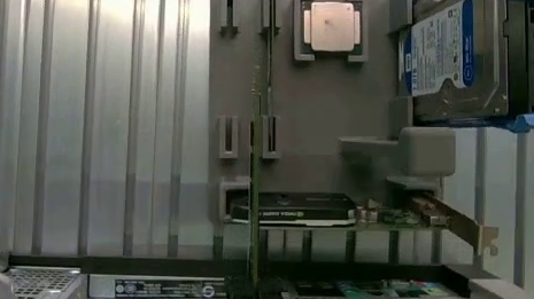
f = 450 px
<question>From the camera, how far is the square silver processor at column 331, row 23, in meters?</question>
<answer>Somewhere near 0.389 m.</answer>
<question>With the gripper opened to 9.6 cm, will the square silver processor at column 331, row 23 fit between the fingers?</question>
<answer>yes</answer>
